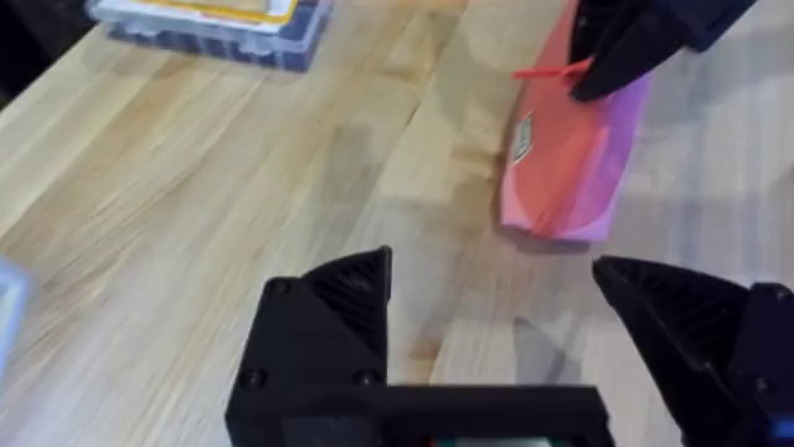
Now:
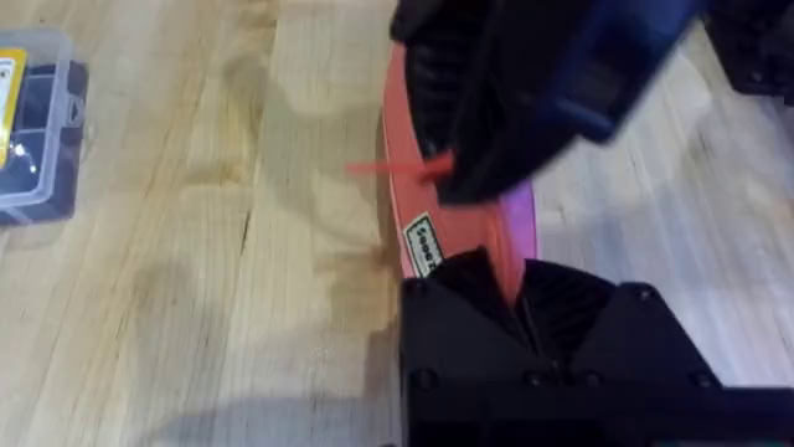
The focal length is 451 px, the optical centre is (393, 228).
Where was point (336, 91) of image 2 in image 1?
[505, 46]
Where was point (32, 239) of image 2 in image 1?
[280, 79]
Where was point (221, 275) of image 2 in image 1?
[388, 136]
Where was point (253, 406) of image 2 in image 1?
[385, 218]
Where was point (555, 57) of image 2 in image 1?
out of view
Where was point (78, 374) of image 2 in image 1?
[286, 161]
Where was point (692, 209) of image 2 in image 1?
[776, 214]
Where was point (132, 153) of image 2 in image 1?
[352, 46]
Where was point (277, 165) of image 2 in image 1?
[446, 82]
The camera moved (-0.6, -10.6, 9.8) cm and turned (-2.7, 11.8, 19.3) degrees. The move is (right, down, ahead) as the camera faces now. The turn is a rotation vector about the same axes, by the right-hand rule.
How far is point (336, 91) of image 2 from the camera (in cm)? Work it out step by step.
Match in image 1: (505, 46)
Lens distortion: small
Without the rotation = (505, 46) rotated by (2.7, -11.8, -19.3) degrees = (343, 12)
Disparity in y = 12 - 91 = -79 px
Pixels from centre = 12 - 228 = -216 px
Depth = (focal length * move down - pixels from centre * move ahead) / disparity = (451 * (-10.6) - (-216) * 9.8) / (-79) = (-4780.6 - (-2116.8)) / (-79) = -2663.8 / (-79) = 33.7 cm
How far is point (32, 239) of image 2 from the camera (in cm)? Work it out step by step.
Match in image 1: (280, 79)
Lens distortion: small
Without the rotation = (280, 79) rotated by (2.7, -11.8, -19.3) degrees = (120, 108)
Disparity in y = 108 - 239 = -131 px
Pixels from centre = 108 - 228 = -120 px
Depth = (focal length * move down - pixels from centre * move ahead) / disparity = (451 * (-10.6) - (-120) * 9.8) / (-131) = (-4780.6 - (-1176)) / (-131) = -3604.6 / (-131) = 27.5 cm
